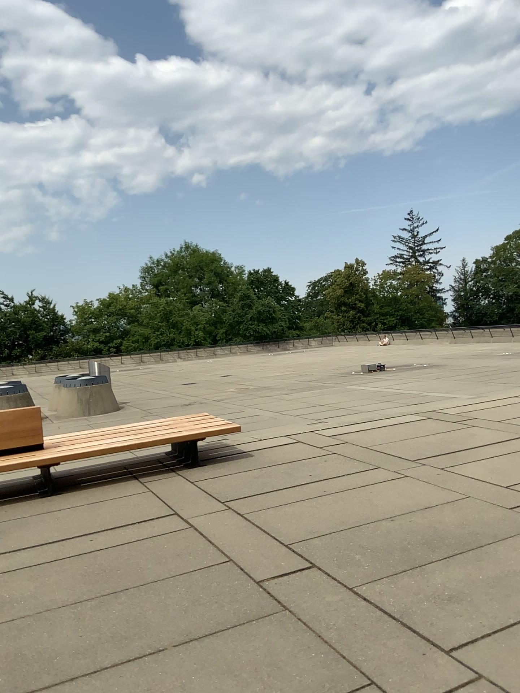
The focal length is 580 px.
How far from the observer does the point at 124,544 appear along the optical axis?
413cm

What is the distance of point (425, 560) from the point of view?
3496 mm

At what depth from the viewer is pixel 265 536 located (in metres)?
4.05

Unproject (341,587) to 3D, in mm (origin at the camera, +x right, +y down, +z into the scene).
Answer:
(448, 1359, 3217)

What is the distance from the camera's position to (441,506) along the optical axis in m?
4.41

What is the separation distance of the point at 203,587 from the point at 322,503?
61.3 inches

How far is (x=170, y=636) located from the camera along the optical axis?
285 centimetres

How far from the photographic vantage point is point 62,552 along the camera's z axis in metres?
4.09

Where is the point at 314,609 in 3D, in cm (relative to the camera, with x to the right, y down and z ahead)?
(28, 138, 300)

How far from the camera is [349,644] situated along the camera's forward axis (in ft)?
8.76

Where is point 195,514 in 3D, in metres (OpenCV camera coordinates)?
(-0.53, 1.37, 4.64)

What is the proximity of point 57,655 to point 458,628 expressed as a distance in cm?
191

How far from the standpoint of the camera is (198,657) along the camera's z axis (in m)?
2.65

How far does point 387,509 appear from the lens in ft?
14.5
